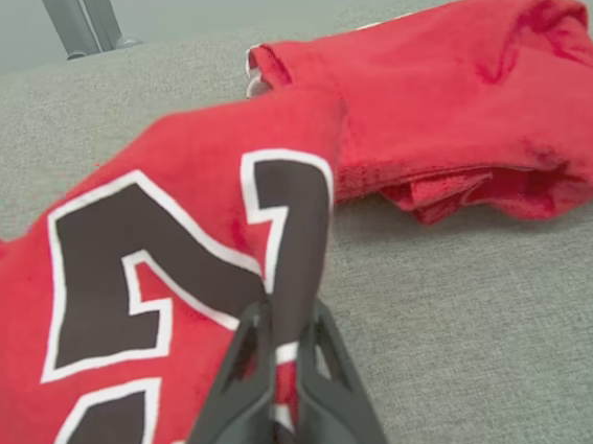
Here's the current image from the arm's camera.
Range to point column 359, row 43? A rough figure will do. ~255 mm.
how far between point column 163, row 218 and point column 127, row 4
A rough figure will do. ~601 mm.
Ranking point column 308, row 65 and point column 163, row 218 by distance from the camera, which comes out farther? Point column 308, row 65.
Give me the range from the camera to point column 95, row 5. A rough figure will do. ~624 mm.
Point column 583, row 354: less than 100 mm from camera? No.
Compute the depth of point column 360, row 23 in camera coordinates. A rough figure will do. ~366 mm.
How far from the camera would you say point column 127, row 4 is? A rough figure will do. ~632 mm.
